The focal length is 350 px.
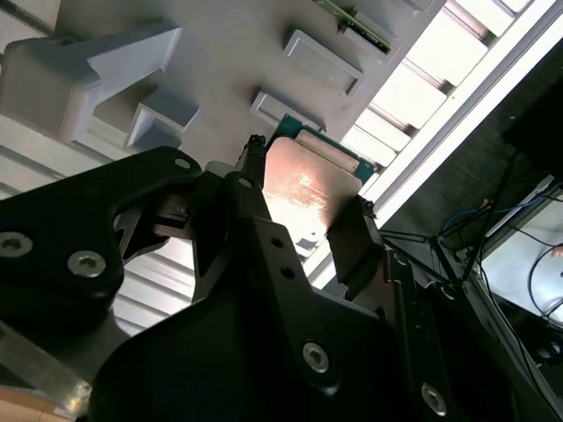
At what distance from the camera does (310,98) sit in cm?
26.0

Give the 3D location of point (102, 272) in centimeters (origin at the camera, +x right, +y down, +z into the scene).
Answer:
(-3.3, 1.2, 6.4)

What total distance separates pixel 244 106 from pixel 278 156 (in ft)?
0.465

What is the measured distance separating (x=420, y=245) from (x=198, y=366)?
1368mm

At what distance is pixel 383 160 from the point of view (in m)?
0.294

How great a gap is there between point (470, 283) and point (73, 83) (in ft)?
3.843

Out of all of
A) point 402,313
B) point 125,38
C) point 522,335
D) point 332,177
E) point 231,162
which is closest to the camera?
point 402,313

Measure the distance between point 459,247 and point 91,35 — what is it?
1.375 meters

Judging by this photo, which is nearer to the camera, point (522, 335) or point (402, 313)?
point (402, 313)

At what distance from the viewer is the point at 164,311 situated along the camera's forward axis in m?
0.405

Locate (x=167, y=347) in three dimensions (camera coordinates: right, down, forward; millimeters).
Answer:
(-20, 24, 60)

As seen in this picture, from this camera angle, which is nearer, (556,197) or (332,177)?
(332,177)

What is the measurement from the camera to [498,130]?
1131 mm

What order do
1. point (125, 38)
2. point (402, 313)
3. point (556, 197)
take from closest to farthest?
1. point (402, 313)
2. point (125, 38)
3. point (556, 197)

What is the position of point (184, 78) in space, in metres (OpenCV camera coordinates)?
(-0.071, -0.097, 0.257)

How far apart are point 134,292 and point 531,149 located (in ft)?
3.866

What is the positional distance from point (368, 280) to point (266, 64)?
0.608 ft

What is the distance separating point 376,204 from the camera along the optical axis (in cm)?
31.8

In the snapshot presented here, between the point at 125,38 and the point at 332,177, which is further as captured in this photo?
the point at 125,38

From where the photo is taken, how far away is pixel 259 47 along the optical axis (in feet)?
0.798

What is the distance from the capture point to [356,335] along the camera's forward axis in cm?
8.0

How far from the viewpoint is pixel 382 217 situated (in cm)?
32.4

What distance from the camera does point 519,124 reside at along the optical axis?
3.601 ft
